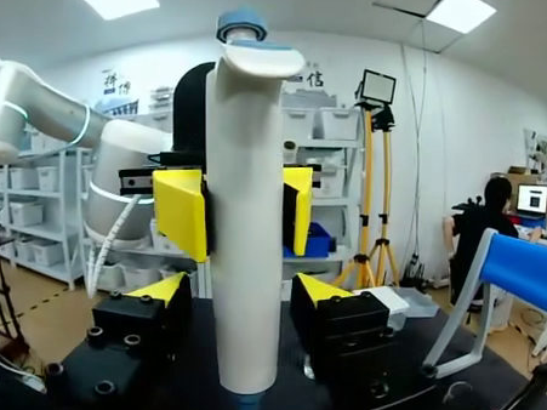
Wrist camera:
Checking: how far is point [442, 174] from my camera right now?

Approx. 2.371 meters.

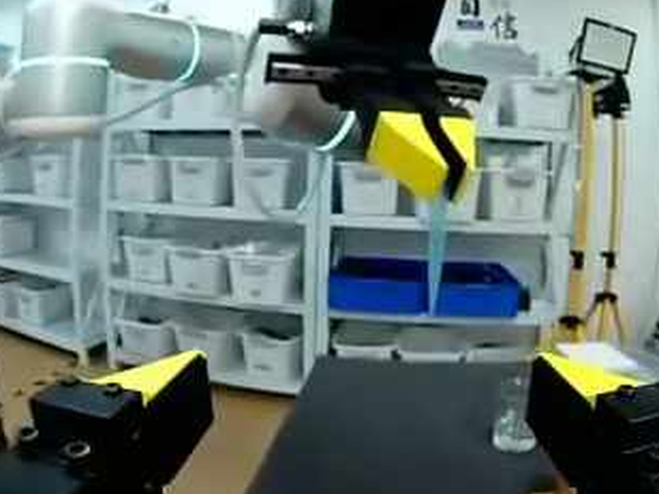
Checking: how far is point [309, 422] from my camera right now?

Approx. 0.614 meters.

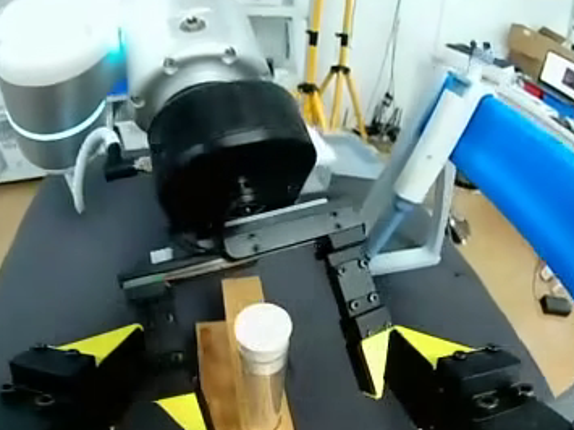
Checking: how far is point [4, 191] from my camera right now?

Approx. 1.688 meters.

